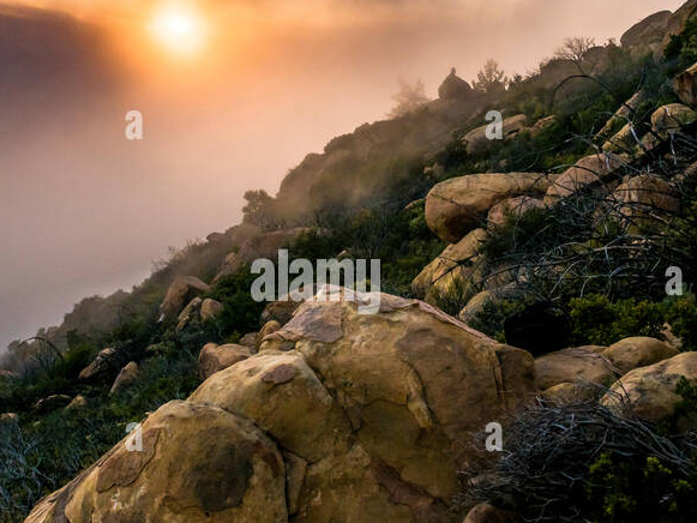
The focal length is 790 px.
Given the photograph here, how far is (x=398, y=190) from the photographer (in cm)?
2864

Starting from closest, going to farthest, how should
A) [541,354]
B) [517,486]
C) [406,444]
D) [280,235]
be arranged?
[517,486] < [406,444] < [541,354] < [280,235]

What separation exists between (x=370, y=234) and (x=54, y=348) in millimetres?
9707

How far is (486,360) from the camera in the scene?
595 cm

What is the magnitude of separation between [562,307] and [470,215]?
7.34 meters

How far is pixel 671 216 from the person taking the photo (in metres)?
8.68

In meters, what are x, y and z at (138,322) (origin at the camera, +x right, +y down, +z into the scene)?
(-6.07, 1.76, 22.45)

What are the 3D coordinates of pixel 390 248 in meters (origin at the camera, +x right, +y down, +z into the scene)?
(0.98, -0.27, 19.04)

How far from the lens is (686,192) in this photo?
9.10 metres

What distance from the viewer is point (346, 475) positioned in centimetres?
552

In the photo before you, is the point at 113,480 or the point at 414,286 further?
the point at 414,286

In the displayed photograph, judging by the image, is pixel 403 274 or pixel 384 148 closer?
pixel 403 274

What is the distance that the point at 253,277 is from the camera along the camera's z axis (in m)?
20.8

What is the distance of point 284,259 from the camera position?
20187mm

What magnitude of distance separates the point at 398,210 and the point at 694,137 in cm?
1294

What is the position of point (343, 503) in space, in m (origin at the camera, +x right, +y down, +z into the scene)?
(-0.04, 1.70, 5.42)

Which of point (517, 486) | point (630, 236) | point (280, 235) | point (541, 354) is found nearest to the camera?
point (517, 486)

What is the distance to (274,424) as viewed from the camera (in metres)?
5.67

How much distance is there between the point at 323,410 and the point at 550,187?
28.3 feet

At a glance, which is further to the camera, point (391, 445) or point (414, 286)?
point (414, 286)

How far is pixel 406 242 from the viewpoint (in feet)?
61.7

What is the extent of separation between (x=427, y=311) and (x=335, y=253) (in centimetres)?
1535

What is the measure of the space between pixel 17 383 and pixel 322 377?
56.9 ft
